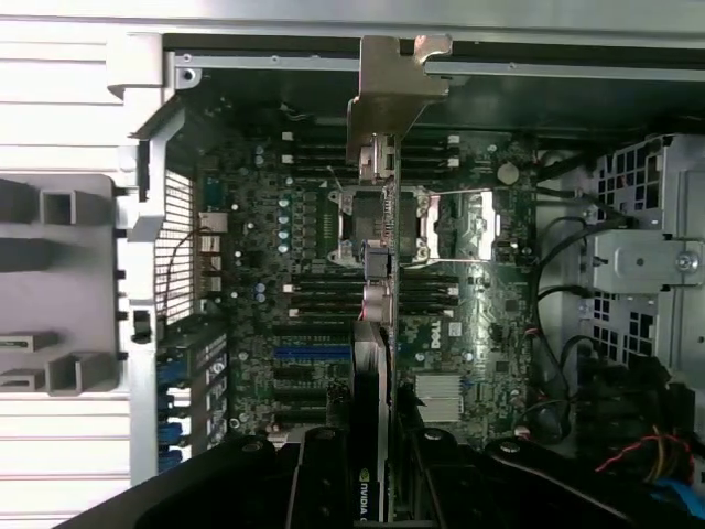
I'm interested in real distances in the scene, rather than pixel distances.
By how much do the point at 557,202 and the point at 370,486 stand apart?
369 mm

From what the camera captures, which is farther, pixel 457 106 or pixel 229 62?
pixel 457 106

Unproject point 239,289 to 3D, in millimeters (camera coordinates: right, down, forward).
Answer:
(-103, 18, 399)

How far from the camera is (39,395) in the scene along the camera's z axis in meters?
0.419

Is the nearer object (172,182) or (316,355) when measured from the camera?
(172,182)

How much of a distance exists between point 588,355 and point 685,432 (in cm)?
10.0

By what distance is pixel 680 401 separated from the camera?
12.82 inches

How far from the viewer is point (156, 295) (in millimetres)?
256

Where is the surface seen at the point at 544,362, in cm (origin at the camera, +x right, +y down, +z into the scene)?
(18.4, 8.8, 41.0)

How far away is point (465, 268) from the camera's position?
403 mm

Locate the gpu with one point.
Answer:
(380, 285)

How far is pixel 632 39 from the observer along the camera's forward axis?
0.414 m

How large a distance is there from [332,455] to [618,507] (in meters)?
0.056

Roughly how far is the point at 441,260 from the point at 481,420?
6.26 inches

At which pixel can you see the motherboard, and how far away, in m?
[264,255], 0.399 m

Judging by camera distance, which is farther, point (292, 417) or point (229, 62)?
point (292, 417)

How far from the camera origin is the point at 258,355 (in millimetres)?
404

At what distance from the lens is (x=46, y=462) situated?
1.379 feet

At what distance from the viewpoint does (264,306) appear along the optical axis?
1.317 ft
